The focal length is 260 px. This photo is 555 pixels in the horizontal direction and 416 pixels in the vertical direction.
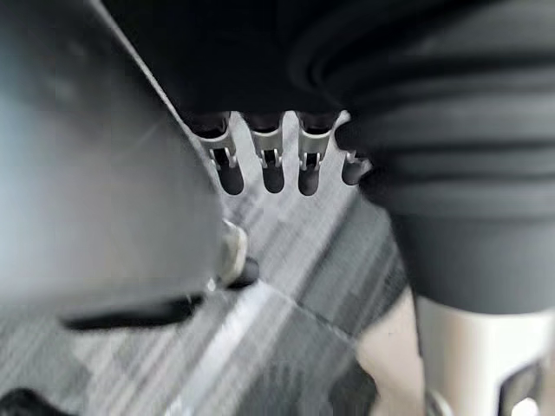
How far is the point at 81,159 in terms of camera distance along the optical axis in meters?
0.072

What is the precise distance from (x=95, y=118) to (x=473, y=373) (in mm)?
117

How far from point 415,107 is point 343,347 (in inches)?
24.38

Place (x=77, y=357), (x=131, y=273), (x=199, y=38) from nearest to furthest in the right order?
(x=199, y=38), (x=131, y=273), (x=77, y=357)

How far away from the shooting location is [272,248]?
1.902 feet

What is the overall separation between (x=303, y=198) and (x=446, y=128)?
0.565 meters

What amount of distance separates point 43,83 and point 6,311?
2.43 inches

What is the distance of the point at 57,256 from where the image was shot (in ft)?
0.246

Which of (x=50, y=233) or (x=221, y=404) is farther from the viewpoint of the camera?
(x=221, y=404)

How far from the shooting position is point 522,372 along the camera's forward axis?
0.060 m

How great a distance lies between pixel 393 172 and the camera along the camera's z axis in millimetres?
58

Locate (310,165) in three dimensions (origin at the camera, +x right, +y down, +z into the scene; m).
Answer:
(0.016, -0.031, 0.161)

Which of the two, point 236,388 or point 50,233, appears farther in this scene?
point 236,388

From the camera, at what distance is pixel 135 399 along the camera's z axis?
52.2 centimetres

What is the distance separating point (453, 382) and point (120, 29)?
0.118m

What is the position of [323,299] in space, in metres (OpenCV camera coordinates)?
(0.086, 0.186, 0.586)

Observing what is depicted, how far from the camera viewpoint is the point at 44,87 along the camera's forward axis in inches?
2.44

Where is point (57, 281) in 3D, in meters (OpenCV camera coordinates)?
(-0.066, 0.019, 0.076)

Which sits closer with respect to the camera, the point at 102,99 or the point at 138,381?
the point at 102,99

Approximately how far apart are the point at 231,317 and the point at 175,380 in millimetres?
161

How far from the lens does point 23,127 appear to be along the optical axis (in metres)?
0.061

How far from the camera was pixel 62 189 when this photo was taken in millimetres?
71

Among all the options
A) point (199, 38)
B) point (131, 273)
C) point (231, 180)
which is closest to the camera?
point (199, 38)
